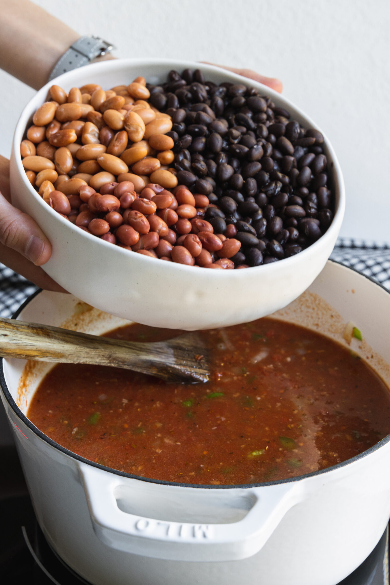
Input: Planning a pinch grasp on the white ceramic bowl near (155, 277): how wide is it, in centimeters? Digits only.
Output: 19.0
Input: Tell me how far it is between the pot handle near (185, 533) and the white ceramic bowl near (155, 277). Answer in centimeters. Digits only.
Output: 14.6
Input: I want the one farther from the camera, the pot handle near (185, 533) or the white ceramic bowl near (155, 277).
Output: white ceramic bowl
